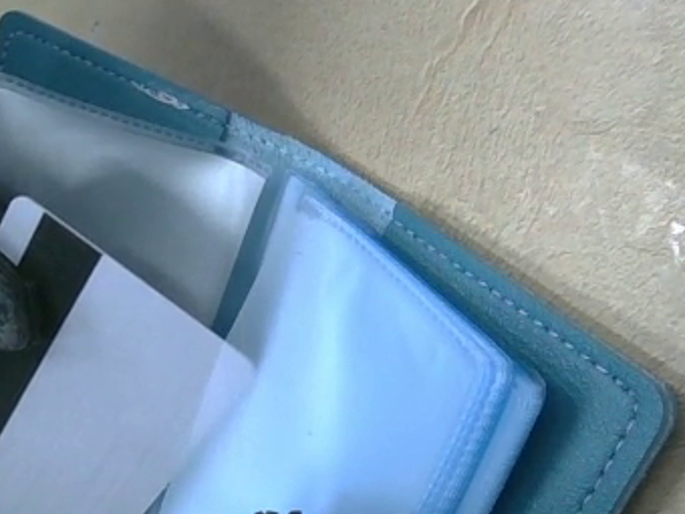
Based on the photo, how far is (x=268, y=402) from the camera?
0.157 metres

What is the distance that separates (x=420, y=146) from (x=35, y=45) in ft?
0.275

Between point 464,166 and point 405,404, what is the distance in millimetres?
39

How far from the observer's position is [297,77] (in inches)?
6.87

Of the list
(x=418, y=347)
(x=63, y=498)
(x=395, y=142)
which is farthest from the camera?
(x=63, y=498)

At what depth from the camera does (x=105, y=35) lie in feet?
0.769

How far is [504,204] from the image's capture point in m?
0.136

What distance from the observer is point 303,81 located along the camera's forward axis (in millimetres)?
174

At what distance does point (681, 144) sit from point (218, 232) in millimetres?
85

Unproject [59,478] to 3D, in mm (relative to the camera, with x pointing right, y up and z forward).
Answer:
(-59, -46, 174)

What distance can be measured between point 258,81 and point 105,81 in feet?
0.102

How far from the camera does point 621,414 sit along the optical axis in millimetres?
115

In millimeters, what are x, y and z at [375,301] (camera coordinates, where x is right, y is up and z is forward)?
(5, -7, 142)

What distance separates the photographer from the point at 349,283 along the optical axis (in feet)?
0.479

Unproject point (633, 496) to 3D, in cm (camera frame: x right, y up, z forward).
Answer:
(3.9, -3.2, 11.7)

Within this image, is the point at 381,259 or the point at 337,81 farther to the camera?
the point at 337,81

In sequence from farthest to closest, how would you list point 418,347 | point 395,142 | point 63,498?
point 63,498 > point 395,142 > point 418,347

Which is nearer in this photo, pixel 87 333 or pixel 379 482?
pixel 379 482

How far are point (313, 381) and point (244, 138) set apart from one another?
0.165 ft

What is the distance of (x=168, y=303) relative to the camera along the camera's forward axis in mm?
159

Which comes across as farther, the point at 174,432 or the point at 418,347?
the point at 174,432

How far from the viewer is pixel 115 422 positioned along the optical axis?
6.64 inches
